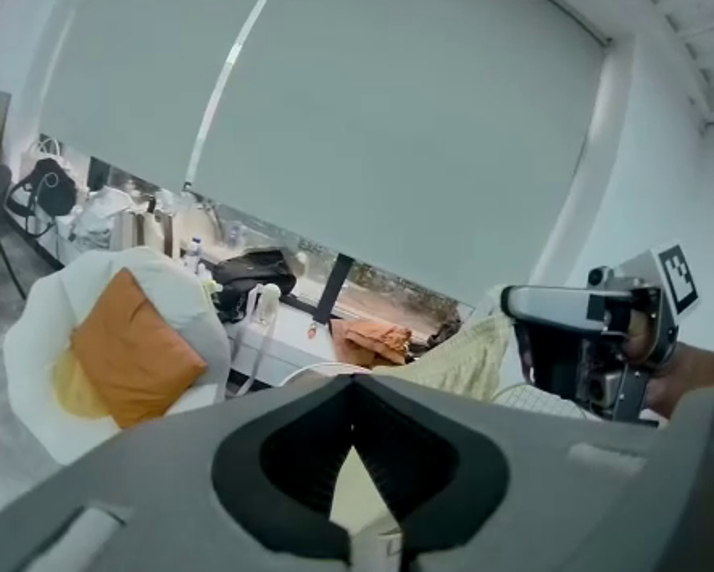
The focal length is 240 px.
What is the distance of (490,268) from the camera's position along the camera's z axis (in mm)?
1112

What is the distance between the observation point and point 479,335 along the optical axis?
17.6 centimetres

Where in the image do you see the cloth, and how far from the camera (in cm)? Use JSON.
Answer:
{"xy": [466, 358], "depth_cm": 17.6}

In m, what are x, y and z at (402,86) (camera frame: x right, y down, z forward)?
(0.194, -0.839, 0.818)

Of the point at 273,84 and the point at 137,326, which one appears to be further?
the point at 273,84

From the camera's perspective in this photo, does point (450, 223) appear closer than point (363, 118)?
No

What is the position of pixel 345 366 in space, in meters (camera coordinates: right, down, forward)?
(-0.045, 0.324, 0.964)

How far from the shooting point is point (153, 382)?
614mm

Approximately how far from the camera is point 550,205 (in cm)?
99.4

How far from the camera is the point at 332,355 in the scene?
1.085 meters

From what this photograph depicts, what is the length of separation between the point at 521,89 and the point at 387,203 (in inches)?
34.51

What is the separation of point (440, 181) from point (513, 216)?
1.348ft

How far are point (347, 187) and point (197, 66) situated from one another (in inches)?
37.90

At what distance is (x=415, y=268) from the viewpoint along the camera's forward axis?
3.652 ft

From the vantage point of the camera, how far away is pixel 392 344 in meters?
1.132

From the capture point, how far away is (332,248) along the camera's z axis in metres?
1.082

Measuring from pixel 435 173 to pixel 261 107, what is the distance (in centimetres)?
82.2

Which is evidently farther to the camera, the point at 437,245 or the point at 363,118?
the point at 437,245
